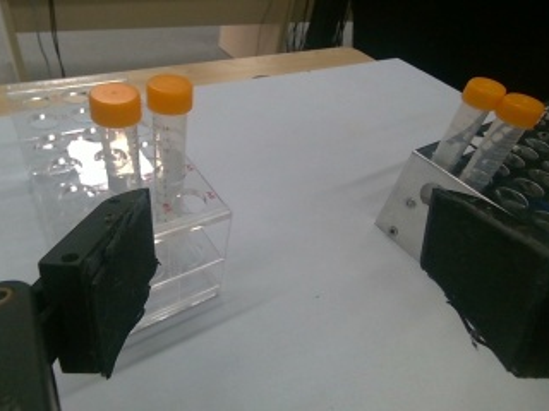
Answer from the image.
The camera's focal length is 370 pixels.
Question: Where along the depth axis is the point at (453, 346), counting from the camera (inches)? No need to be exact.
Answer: 9 inches

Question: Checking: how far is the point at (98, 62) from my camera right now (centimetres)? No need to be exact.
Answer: 183 centimetres

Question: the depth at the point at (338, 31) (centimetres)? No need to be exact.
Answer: 149 centimetres

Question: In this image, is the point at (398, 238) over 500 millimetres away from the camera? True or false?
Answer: false

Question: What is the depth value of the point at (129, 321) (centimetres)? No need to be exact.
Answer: 8 centimetres

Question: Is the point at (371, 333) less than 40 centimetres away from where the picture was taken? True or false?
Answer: true

